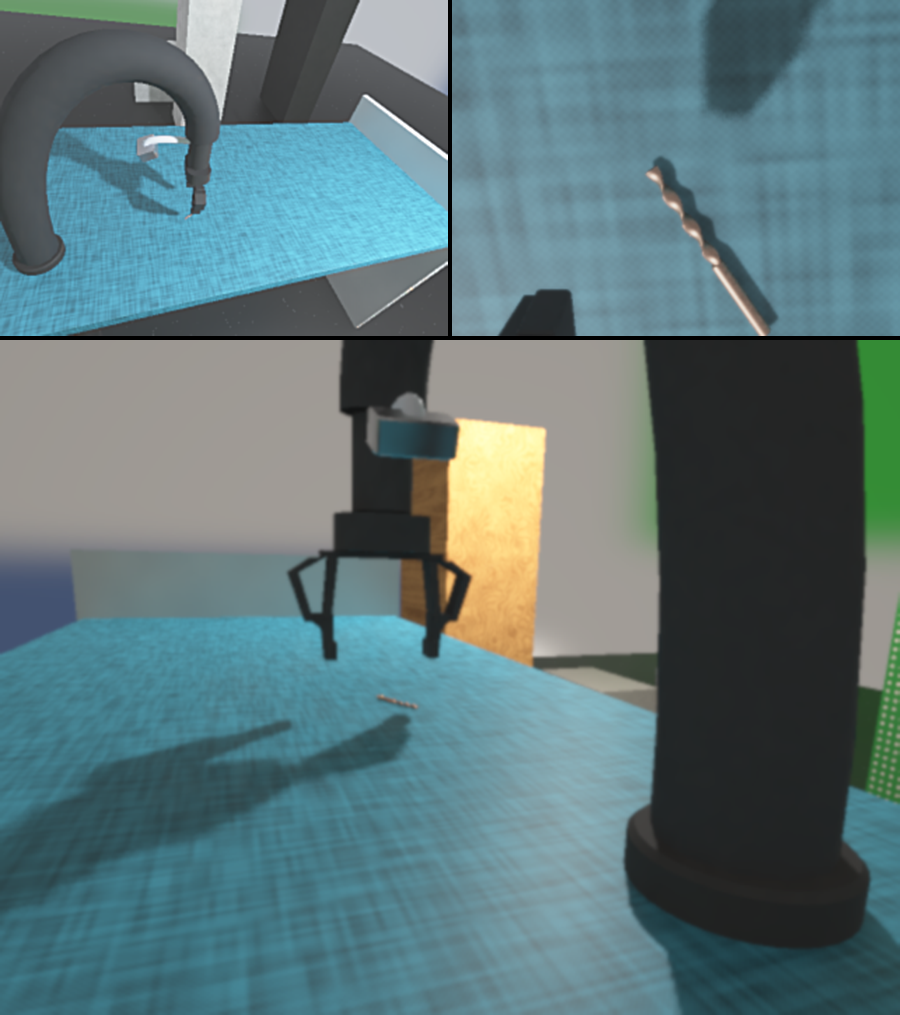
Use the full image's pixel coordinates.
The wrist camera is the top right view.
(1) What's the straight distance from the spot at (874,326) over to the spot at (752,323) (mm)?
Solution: The spot at (752,323) lies at a distance from the spot at (874,326) of about 32 millimeters.
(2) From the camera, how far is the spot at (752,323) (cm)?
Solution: In this image, the depth of the spot at (752,323) is roughly 22.5 centimeters.
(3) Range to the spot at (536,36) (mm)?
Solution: From where the picture was taken, the spot at (536,36) is about 205 millimeters away.
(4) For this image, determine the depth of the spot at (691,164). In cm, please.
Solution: The estimated depth of the spot at (691,164) from the camera is 21.3 centimeters.
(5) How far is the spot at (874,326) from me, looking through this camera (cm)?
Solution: Measured from the camera, the spot at (874,326) is 22.6 centimeters away.
